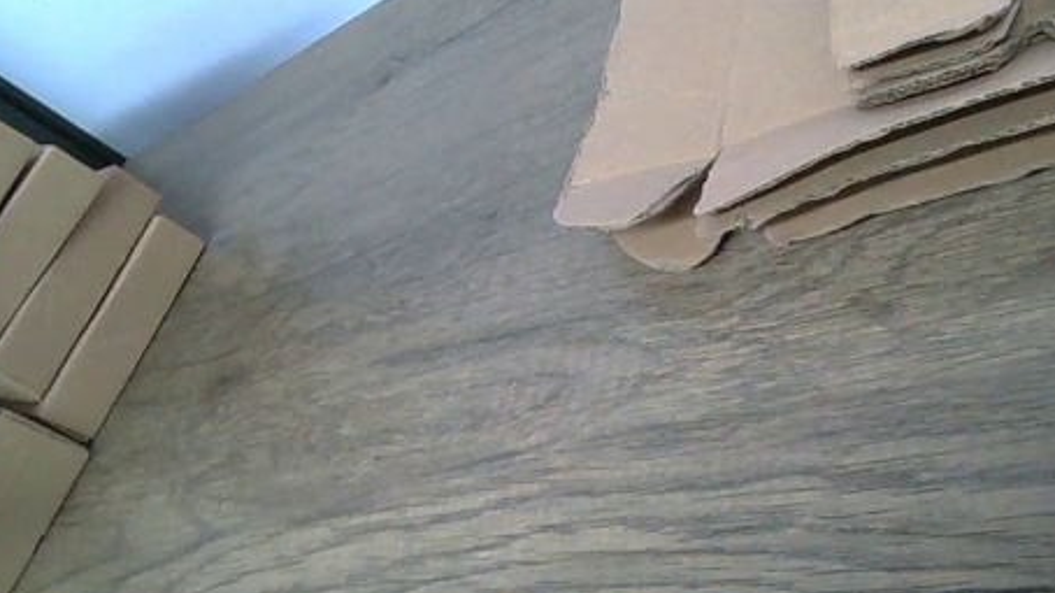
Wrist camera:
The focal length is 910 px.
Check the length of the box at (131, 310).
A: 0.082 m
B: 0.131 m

B

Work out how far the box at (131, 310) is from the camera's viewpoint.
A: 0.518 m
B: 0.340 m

A

